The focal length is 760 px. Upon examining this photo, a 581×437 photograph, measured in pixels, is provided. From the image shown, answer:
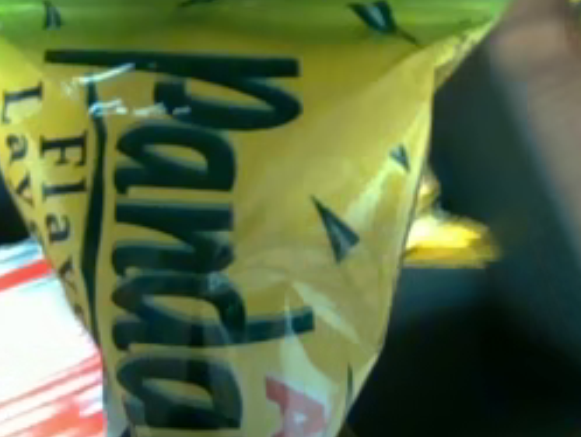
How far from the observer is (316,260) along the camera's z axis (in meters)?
0.07

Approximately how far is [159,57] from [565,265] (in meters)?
0.18

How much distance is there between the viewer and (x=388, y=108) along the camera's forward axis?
0.226ft

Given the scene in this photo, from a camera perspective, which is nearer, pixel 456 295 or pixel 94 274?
pixel 94 274

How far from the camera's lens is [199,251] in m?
0.07

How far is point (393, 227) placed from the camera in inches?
2.84

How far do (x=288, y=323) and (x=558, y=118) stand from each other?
271mm

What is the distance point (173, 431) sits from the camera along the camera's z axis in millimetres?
68

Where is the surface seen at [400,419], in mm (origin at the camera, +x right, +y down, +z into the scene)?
(37, 69, 272)

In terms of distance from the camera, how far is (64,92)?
0.07m

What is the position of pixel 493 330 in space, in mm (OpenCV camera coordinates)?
(71, 39, 279)

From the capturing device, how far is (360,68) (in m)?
0.07

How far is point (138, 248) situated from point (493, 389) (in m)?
0.23

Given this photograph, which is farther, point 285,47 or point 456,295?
point 456,295

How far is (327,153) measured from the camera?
0.221 feet

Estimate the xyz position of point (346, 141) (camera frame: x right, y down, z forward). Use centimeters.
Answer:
(0.5, -0.7, 6.8)

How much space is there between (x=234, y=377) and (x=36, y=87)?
0.104 ft

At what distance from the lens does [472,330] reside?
11.17 inches

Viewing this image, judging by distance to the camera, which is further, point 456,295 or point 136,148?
point 456,295

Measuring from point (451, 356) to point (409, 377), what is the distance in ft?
0.06
